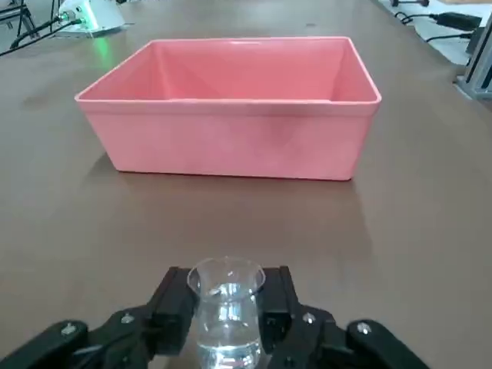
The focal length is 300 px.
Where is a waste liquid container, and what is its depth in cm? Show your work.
Location: (229, 108)
Opposite edges: (81, 108), (377, 108)
Apparent span = 377 - 81 = 296 px
True span ~ 30.4 cm
Distance from the camera = focal length * true span / apparent span = 300 * 30.4 / 296 = 30.8 cm
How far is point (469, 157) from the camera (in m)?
0.38
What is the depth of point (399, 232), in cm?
28.8
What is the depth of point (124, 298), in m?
0.25
